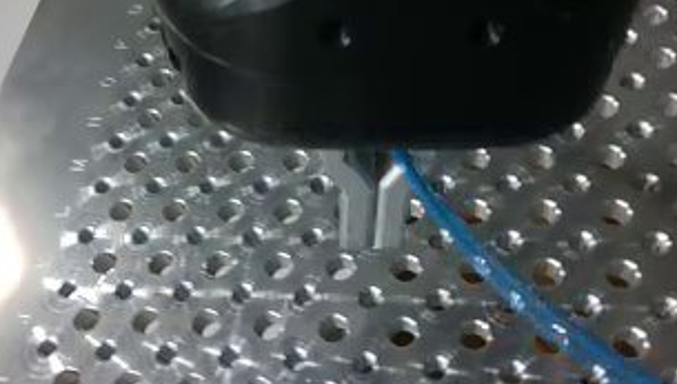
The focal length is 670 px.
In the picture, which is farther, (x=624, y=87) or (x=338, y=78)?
(x=624, y=87)

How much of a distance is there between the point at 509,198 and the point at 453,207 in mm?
17

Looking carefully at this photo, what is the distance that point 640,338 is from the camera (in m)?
0.185

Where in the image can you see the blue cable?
(520, 302)

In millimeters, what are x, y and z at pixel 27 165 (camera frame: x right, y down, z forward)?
(-118, -10, 253)

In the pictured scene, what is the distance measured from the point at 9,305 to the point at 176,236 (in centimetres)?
5.9

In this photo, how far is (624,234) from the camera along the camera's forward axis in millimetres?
200

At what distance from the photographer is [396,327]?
0.198 metres

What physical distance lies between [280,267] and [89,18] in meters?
0.155

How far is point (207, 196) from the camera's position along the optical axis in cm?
23.2

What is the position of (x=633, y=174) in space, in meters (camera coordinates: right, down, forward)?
(0.090, -0.005, 0.210)

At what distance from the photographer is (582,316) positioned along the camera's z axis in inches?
7.50

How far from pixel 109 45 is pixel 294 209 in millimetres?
119

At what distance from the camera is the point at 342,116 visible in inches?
3.67

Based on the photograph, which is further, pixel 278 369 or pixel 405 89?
pixel 278 369

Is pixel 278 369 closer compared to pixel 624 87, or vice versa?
pixel 278 369

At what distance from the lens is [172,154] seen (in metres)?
0.244

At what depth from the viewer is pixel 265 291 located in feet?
0.684
